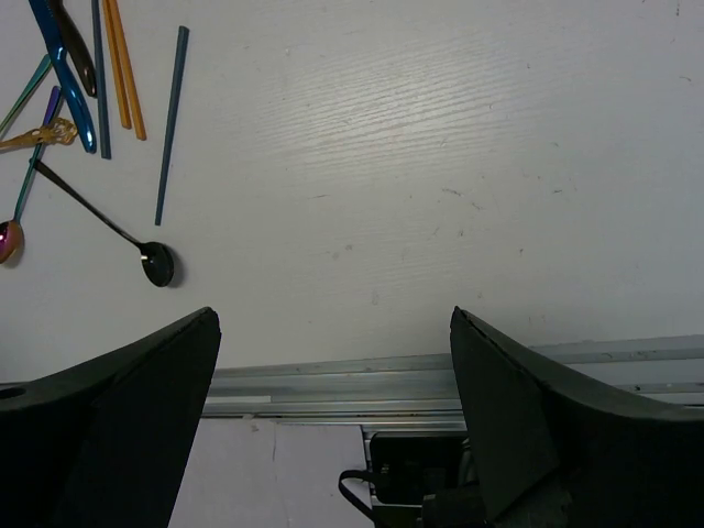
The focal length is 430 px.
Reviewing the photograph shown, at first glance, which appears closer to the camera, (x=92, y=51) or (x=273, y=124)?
(x=273, y=124)

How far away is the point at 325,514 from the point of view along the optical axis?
43.5 centimetres

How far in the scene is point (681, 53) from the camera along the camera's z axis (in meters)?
0.315

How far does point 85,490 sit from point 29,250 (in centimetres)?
50.7

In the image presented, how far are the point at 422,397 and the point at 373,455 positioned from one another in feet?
0.255

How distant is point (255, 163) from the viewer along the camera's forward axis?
40.0 cm

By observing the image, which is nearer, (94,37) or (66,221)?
(94,37)

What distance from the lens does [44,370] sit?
0.492m

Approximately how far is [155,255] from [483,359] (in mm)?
383

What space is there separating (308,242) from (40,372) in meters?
0.365

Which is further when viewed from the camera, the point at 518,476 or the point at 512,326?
the point at 512,326

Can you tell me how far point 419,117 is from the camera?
0.362m

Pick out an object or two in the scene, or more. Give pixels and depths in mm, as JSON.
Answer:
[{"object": "blue knife", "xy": [61, 64], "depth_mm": 424}, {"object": "black knife", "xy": [76, 44], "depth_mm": 417}, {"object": "black spoon", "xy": [156, 262], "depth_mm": 418}, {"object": "dark chopstick", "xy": [172, 121], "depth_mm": 409}]

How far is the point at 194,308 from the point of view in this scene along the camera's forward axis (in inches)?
17.20

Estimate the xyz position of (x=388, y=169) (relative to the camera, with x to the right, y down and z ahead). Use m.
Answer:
(0.032, -0.087, 0.374)

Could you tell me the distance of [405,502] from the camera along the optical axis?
41.2 cm

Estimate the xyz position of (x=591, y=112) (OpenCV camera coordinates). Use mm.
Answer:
(187, -123, 333)

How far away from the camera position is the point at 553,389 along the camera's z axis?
8.0 cm
